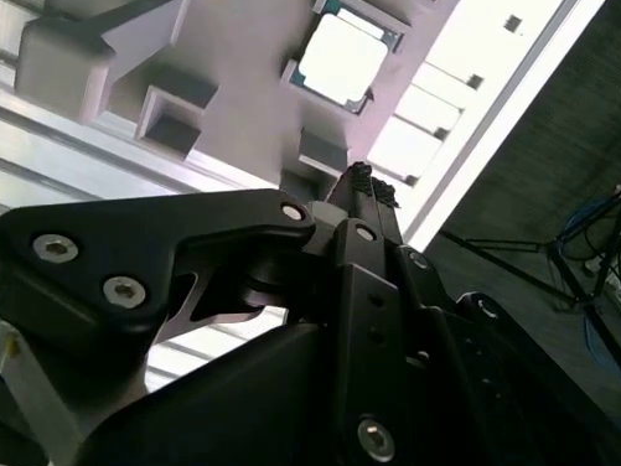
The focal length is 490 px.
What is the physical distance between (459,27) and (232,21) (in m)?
0.137

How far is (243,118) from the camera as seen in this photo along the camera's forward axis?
1.070 ft

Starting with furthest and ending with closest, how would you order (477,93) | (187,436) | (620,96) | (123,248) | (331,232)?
(620,96), (477,93), (331,232), (123,248), (187,436)

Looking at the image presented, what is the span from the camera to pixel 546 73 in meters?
0.307

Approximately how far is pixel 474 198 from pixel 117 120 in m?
1.104

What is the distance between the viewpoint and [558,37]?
0.968 ft

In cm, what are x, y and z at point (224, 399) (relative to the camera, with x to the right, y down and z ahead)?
(-1.2, 2.3, 6.8)

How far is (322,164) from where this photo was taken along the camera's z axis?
30.0 cm

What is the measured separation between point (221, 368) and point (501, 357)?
0.065 metres

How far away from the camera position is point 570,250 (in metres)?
1.315

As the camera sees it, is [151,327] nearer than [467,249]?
Yes

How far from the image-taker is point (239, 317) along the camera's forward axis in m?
0.113

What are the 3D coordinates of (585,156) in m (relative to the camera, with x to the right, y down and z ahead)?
(0.692, -0.192, 1.209)

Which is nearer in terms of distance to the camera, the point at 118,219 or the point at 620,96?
the point at 118,219

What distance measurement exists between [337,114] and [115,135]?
154 millimetres

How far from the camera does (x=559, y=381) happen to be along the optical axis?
102 millimetres

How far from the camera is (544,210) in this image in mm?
1296

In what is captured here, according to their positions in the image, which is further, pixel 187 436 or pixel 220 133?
pixel 220 133

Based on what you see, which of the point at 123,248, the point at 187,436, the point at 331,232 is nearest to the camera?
the point at 187,436

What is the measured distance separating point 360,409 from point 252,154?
28.8 centimetres

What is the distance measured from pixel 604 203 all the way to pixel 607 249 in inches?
6.86

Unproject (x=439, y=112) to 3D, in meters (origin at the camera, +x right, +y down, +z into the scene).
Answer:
(0.086, -0.081, 0.325)

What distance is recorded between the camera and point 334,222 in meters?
0.131
